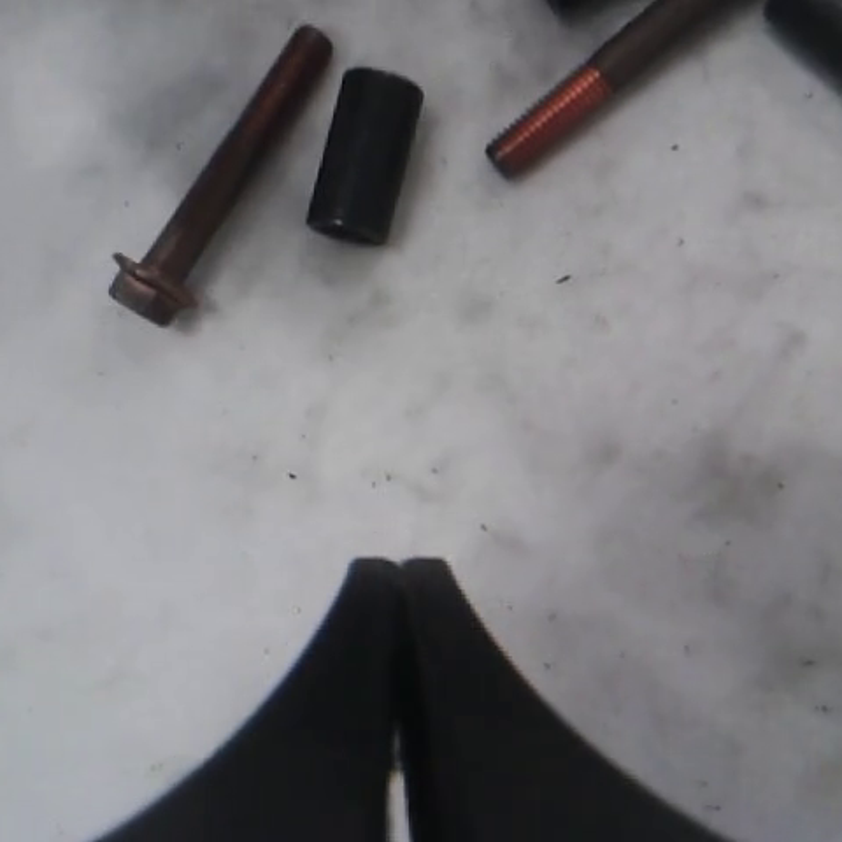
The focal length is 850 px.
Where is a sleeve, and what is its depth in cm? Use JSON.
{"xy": [365, 155], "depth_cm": 17.5}
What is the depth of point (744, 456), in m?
0.173
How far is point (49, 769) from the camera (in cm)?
19.4
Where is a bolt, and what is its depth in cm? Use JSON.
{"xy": [225, 172], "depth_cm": 18.8}
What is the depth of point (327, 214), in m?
0.177
